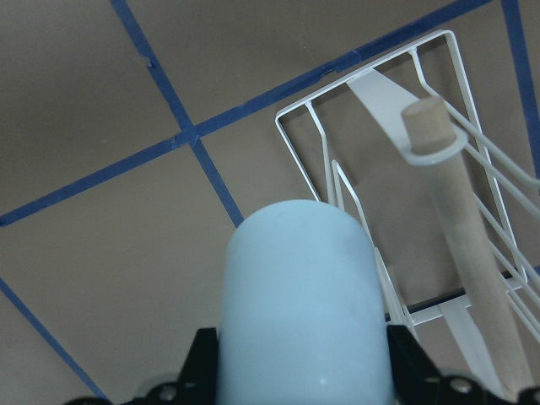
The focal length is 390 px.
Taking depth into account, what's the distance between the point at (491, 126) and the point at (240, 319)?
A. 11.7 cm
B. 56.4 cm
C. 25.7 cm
C.
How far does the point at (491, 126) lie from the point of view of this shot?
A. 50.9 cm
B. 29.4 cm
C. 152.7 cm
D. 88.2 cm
B.
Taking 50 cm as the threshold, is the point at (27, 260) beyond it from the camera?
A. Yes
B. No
B.
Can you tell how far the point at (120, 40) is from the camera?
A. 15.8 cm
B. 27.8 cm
B.
